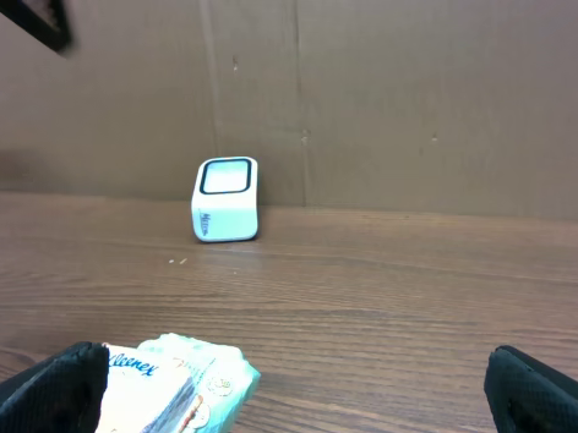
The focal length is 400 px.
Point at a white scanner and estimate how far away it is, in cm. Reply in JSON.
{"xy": [225, 198], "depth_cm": 54.2}
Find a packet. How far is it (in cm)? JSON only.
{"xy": [173, 385], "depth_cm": 16.7}
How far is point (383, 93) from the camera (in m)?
0.558
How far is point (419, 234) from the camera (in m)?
0.548
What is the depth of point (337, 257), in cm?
50.4
